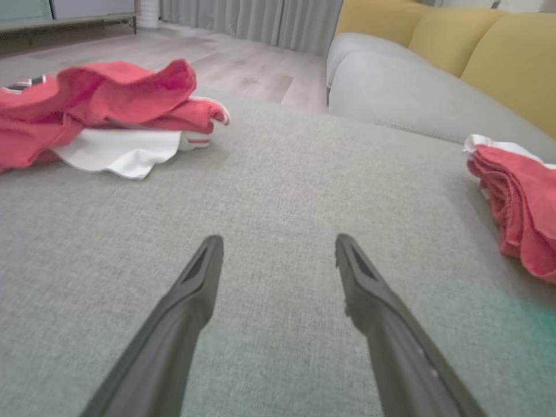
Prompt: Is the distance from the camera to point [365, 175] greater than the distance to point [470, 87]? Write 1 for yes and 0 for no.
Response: 0

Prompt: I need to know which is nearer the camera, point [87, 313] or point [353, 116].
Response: point [87, 313]

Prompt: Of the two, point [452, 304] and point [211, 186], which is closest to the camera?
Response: point [452, 304]

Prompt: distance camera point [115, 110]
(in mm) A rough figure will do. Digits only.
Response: 213

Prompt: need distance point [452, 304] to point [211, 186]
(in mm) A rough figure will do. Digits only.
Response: 183

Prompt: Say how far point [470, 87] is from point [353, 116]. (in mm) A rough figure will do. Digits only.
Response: 659

